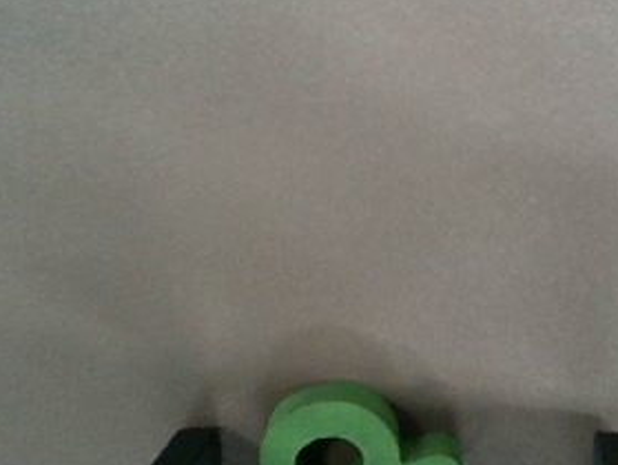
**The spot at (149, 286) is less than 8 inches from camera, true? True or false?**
true

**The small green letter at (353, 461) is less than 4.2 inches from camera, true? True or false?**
false

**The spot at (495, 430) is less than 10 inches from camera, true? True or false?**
true

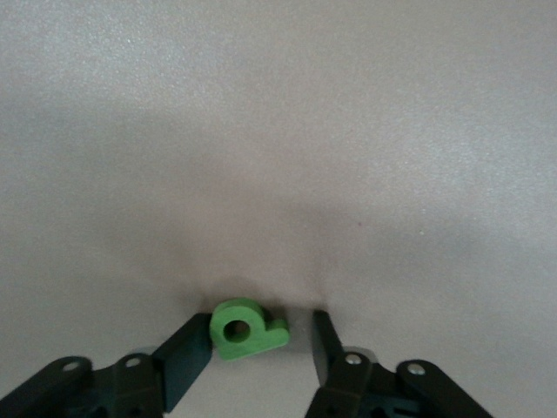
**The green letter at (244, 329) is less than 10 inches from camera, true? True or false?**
true

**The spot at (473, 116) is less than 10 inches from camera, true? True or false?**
true

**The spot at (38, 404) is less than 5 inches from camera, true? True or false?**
true

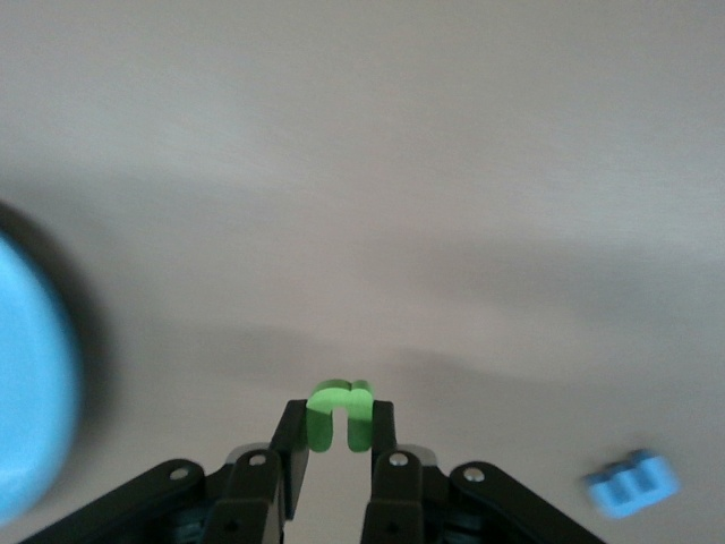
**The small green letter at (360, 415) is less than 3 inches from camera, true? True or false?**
false

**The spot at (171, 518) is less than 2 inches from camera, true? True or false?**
false

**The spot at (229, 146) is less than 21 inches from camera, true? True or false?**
true

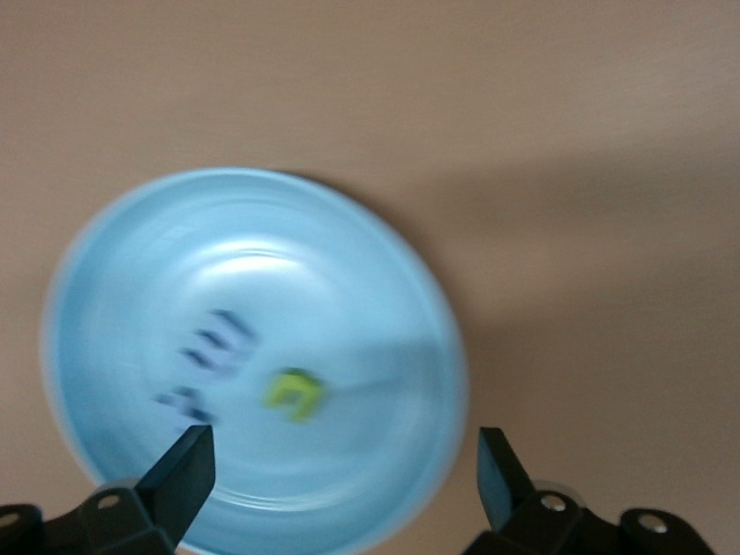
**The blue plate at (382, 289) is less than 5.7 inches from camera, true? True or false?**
false

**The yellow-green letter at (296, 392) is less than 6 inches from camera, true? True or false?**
false

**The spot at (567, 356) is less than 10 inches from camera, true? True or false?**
true

